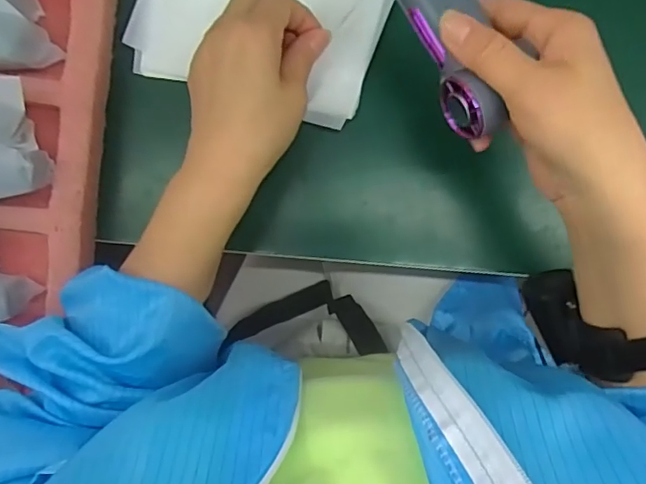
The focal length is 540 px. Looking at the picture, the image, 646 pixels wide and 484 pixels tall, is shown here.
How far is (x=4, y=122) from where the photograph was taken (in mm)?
355

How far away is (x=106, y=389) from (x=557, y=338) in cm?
28.7

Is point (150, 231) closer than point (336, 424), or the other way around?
point (336, 424)

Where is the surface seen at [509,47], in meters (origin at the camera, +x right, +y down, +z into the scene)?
(0.089, -0.090, 0.261)

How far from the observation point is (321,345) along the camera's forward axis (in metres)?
0.47

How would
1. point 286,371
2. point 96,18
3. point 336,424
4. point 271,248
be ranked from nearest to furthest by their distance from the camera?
point 336,424, point 286,371, point 96,18, point 271,248

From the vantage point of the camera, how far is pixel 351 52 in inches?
14.77

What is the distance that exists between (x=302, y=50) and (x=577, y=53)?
6.46 inches

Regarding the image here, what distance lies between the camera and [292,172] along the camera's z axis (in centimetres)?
40.3

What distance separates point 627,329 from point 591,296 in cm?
2.6

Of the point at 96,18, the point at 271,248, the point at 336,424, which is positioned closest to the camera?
the point at 336,424

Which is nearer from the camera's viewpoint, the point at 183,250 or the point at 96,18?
the point at 183,250

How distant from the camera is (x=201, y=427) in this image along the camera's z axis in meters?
0.24

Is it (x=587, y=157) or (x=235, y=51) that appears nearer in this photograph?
(x=587, y=157)

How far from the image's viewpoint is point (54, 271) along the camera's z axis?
1.209ft

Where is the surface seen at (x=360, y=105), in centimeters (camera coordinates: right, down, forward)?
(2.8, -9.5, 39.2)

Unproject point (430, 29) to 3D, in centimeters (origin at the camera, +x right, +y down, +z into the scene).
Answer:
(5.6, -10.8, 28.7)

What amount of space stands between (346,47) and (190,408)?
0.828ft

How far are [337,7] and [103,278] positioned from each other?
22.8 cm

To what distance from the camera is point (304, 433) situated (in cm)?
23.9

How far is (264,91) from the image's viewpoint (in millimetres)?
316

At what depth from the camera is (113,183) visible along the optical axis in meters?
0.40

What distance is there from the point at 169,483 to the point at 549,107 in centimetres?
24.0
